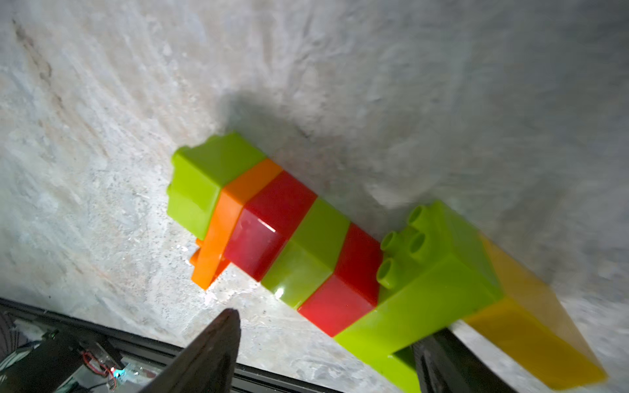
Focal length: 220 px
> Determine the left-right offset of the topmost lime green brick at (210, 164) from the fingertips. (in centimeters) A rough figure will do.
left: 4
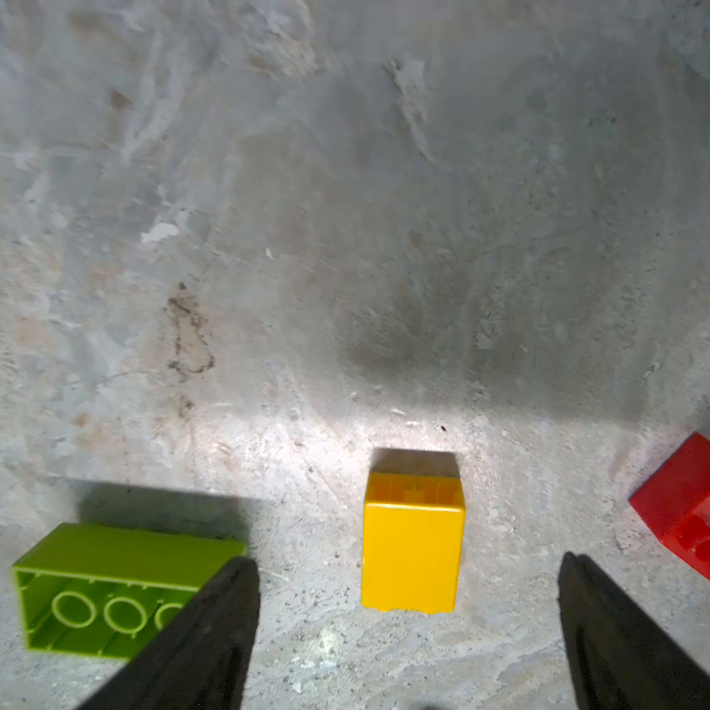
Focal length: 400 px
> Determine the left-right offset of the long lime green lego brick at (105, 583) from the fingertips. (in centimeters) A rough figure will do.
left: 10
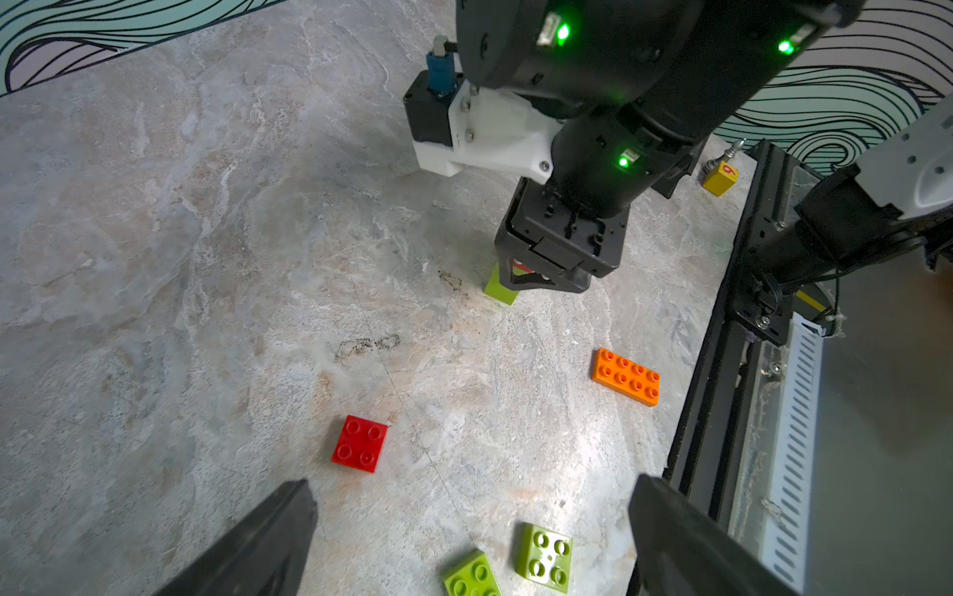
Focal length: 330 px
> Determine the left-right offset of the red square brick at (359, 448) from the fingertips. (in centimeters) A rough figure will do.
left: 8
